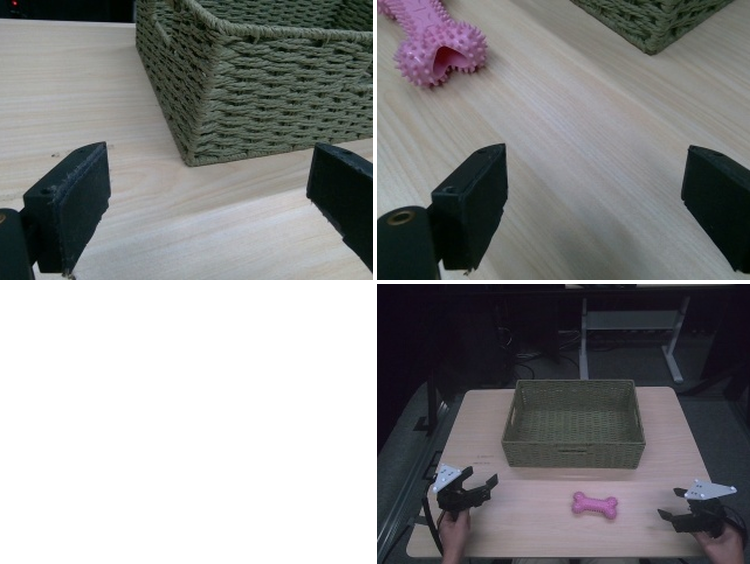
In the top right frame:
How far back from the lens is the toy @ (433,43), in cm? approximately 16.3 centimetres
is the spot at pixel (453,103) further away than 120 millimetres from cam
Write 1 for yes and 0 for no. 1
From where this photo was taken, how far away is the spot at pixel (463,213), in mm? approximately 65 millimetres
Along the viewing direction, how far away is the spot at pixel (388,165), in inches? approximately 5.9 inches
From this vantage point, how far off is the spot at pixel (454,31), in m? approximately 0.166 metres
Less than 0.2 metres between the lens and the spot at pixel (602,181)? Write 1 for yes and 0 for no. 1
